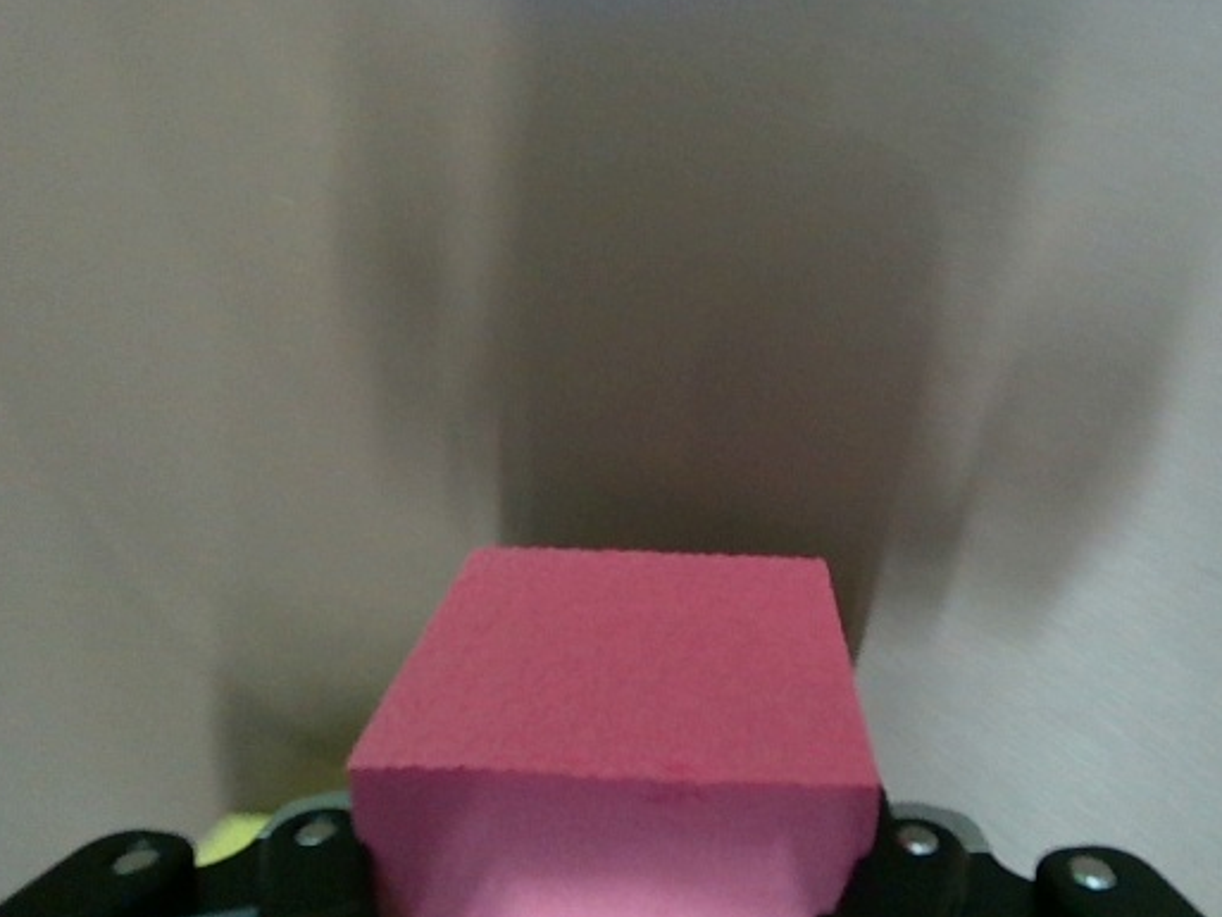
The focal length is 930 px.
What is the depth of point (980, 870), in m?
0.12
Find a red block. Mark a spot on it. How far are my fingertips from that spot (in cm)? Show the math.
Where the fingertips would meet: at (642, 778), depth ~ 16.4 cm
Red block: at (615, 777), depth ~ 10.2 cm
Ahead = object depth - fingertip depth = 10.2 - 16.4 = -6.2 cm
Right of the fingertips ~ 0.1 cm
Down from the fingertips ~ -2.4 cm
Total distance = sqrt(ahead**2 + right**2 + down**2) = sqrt((-6.2)**2 + 0.1**2 + (-2.4)**2) = 6.6 cm
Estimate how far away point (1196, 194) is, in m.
0.13
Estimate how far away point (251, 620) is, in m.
0.21
